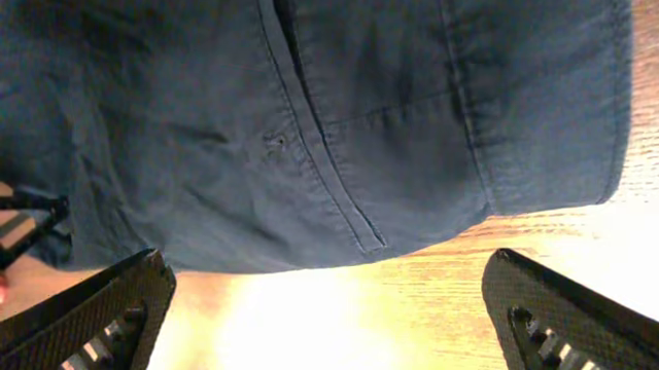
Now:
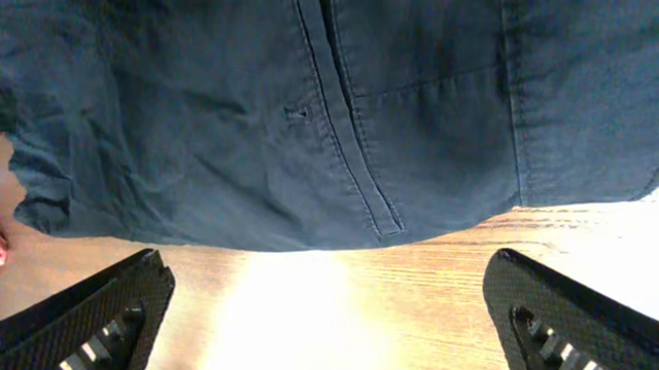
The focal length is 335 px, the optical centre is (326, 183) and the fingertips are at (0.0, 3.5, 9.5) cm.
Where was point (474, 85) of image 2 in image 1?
[432, 109]
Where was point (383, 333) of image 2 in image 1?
[381, 346]
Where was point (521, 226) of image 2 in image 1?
[501, 233]
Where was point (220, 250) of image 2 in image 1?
[215, 275]
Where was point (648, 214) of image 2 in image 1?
[622, 213]
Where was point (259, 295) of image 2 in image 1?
[257, 316]
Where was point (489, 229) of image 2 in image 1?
[472, 238]
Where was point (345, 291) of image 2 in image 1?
[340, 306]
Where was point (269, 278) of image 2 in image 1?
[265, 298]
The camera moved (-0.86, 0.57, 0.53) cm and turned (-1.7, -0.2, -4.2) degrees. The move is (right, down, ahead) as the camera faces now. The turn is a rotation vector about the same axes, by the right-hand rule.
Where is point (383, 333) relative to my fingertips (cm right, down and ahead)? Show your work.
Match in image 1: (381, 346)
Lens distortion: small
Corrected for the turn = (381, 346) rotated by (1.7, 0.2, 4.2) degrees = (370, 338)
Disparity in x = 370 − 383 = -13 px
Pixels from centre = 370 − 326 = 44 px
Depth = (focal length × move right − pixels from centre × move ahead) / disparity = (335 × (-0.86) − 44 × 0.53) / (-13) = (-288.1 − 23.32) / (-13) = -311.42 / (-13) = 24.0 cm
Right of the camera = (x − centre x) × depth / focal length = (383 − 326) × 24.0 / 335 = 4.1 cm
Down from the camera = (y − centre y) × depth / focal length = (333 − 183) × 24.0 / 335 = 10.7 cm
Offset = (right, down, depth) − fingertips = (4.1, 10.7, 24.0) − (0.0, 3.5, 9.5) = (4.1, 7.2, 14.5) cm
Between the fingers? no
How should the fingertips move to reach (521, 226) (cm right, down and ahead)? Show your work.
Match in image 1: (501, 233)
Lens distortion: small
Corrected for the turn = (501, 233) rotated by (1.7, 0.2, 4.2) degrees = (498, 236)
Disparity in x = 498 − 521 = -23 px
Pixels from centre = 498 − 326 = 172 px
Depth = (focal length × move right − pixels from centre × move ahead) / disparity = (335 × (-0.86) − 172 × 0.53) / (-23) = (-288.1 − 91.16) / (-23) = -379.26 / (-23) = 16.5 cm
Right of the camera = (x − centre x) × depth / focal length = (521 − 326) × 16.5 / 335 = 9.6 cm
Down from the camera = (y − centre y) × depth / focal length = (226 − 183) × 16.5 / 335 = 2.1 cm
Offset = (right, down, depth) − fingertips = (9.6, 2.1, 16.5) − (0.0, 3.5, 9.5) = (9.6, -1.4, 7.0) cm
Between the fingers? no
